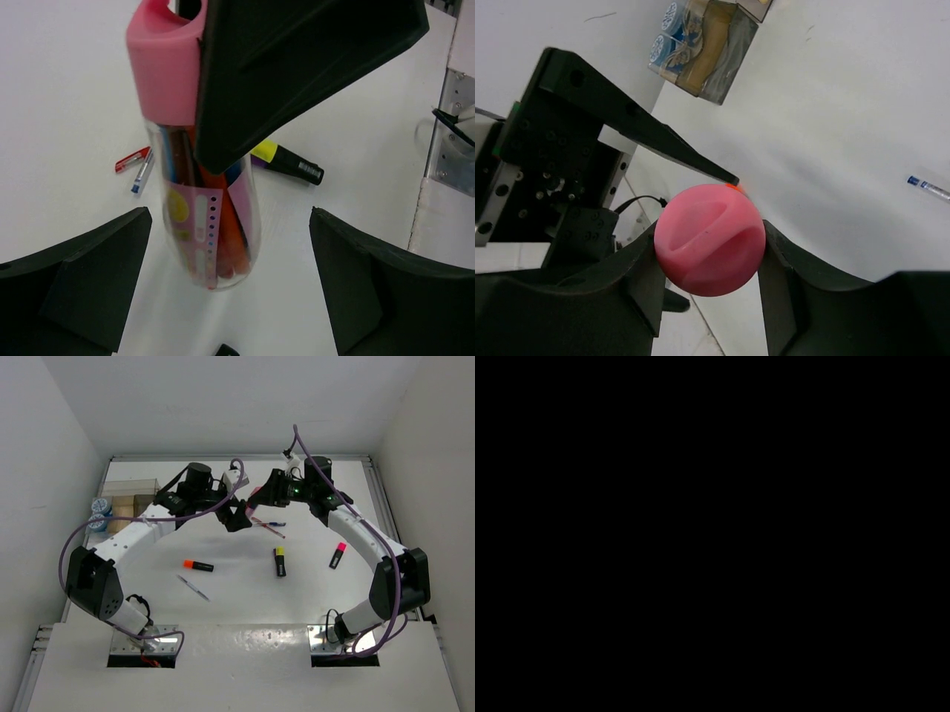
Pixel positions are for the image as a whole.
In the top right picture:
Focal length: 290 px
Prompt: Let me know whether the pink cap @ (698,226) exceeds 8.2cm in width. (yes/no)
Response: no

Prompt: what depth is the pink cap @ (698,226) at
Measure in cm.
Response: 10.8cm

